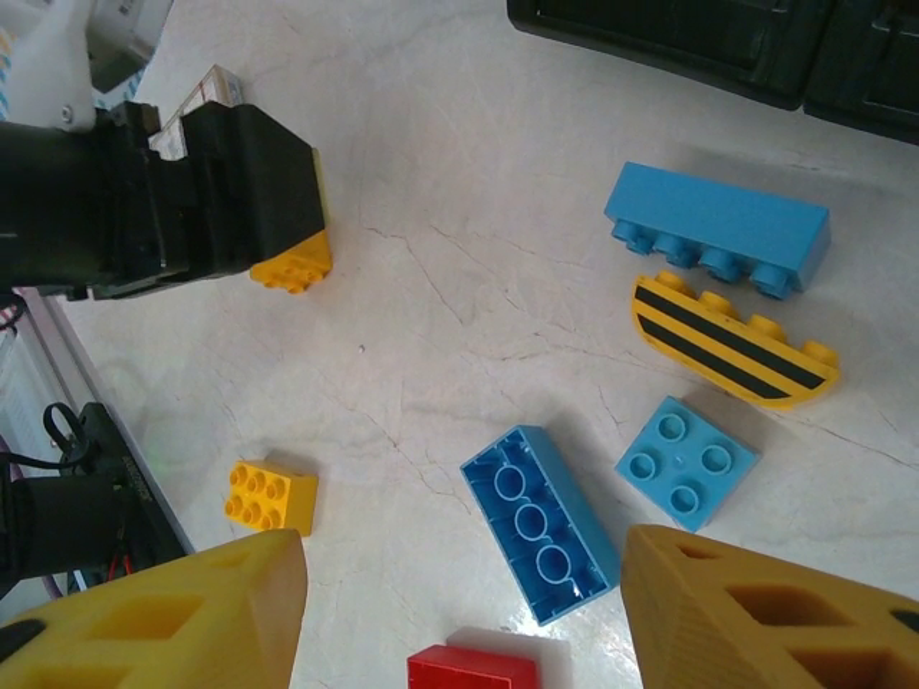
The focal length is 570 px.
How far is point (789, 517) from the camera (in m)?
0.177
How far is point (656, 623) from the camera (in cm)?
7.9
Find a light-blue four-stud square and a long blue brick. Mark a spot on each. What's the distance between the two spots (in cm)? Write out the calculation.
Light-blue four-stud square: pixel (688, 460), depth ≈ 17.9 cm
Long blue brick: pixel (717, 228), depth ≈ 17.2 cm
Gap in the image plane ≈ 7.2 cm
Depth gap = 17.9 − 17.2 = 0.7 cm
Distance = √(gap in the image plane² + depth gap²) = √(7.2² + 0.7²) = 7.2 cm
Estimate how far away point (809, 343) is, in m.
0.157
